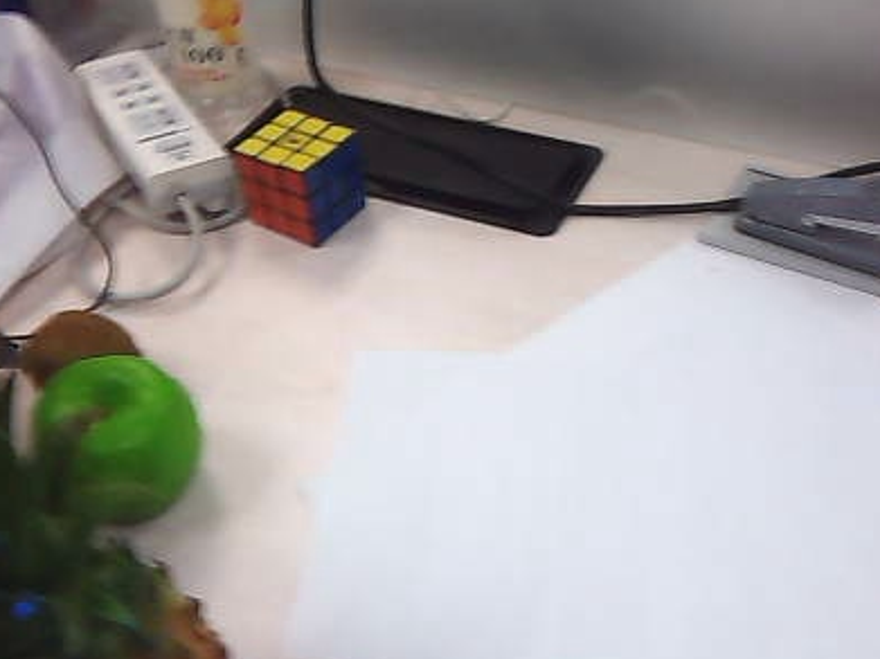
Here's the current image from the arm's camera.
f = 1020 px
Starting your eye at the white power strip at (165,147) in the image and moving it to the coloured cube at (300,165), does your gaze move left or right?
right
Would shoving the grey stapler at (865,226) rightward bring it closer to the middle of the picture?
no
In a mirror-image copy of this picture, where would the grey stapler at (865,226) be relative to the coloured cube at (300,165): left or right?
left
